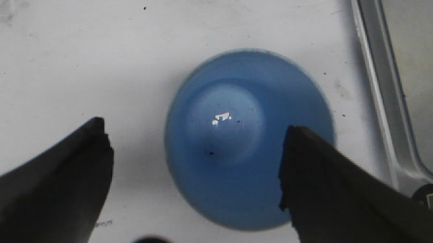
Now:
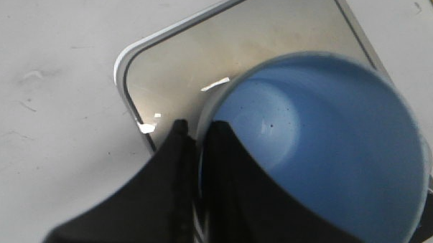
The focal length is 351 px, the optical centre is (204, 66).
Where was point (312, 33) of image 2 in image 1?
out of view
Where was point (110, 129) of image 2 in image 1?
[318, 23]
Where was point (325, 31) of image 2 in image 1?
out of view
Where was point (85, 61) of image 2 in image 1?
out of view
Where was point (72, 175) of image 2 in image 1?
[276, 52]
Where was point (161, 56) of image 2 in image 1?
out of view
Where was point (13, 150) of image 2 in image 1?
[231, 14]
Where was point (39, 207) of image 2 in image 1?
hidden
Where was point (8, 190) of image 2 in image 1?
[219, 46]
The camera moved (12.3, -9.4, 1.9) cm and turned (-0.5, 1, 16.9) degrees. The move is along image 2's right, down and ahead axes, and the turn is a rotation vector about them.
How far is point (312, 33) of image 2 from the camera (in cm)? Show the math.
Same point in image 1: out of view, so can't triangulate
Depth by eye ~ 20.5 cm
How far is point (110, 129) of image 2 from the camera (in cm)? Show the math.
Same point in image 1: (318, 23)
Lens distortion: small
Corrected for the turn = (318, 23) rotated by (0.5, -1, -16.9) degrees = (294, -10)
Parallax in x = 294 - 110 = 184 px
Pixels from centre = 294 - 204 = 90 px
Depth = (focal length * move right - pixels from centre * move ahead) / parallax = (351 * 12.3 - 90 * 1.9) / 184 = (4317.3 - 171) / 184 = 4146.3 / 184 = 22.5 cm
